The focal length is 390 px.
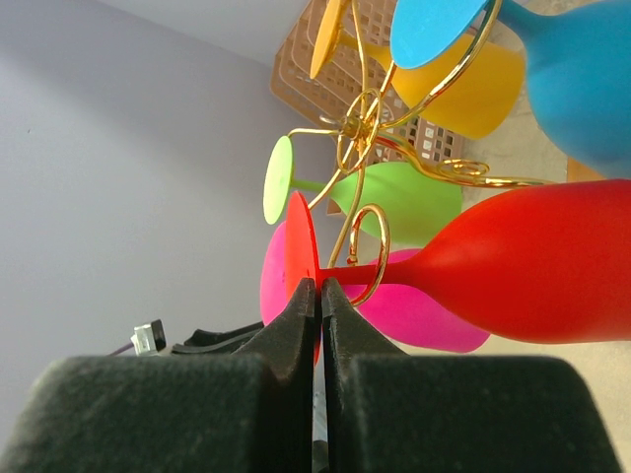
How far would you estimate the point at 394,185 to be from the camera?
339 mm

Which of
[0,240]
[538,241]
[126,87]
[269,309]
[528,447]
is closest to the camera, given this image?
[528,447]

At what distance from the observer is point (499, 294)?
0.517 ft

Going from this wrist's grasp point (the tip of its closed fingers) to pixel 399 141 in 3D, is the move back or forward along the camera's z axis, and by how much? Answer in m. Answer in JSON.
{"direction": "forward", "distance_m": 0.114}

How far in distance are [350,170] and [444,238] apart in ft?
0.315

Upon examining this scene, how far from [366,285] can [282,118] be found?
796 millimetres

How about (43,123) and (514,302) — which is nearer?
(514,302)

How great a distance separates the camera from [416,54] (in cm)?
15.9

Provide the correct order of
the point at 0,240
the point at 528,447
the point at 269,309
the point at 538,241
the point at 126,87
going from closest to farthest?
1. the point at 528,447
2. the point at 538,241
3. the point at 269,309
4. the point at 0,240
5. the point at 126,87

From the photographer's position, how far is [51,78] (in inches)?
28.90

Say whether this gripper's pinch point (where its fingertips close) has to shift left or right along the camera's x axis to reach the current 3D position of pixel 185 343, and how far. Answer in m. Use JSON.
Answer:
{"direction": "left", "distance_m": 0.200}

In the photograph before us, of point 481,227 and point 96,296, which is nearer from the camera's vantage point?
point 481,227

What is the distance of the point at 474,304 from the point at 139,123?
32.14 inches

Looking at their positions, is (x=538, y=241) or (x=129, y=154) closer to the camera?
(x=538, y=241)

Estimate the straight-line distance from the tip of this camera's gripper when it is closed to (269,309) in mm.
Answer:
133

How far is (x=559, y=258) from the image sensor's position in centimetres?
15.1

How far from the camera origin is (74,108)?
74.9 cm

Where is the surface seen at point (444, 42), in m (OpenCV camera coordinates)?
(0.046, -0.075, 0.144)

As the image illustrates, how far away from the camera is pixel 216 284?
2.812 feet

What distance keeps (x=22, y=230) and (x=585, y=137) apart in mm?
875

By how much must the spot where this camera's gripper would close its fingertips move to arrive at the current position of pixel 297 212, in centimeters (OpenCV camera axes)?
(-1.0, -2.9, 2.1)

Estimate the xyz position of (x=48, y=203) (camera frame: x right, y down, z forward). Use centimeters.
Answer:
(-52.6, -7.4, 73.6)

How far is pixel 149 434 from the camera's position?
3.0cm

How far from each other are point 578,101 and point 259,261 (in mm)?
773

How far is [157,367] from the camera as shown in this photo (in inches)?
1.34

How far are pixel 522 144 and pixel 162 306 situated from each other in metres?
0.729

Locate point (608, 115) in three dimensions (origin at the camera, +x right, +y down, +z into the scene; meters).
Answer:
(0.129, -0.057, 0.172)
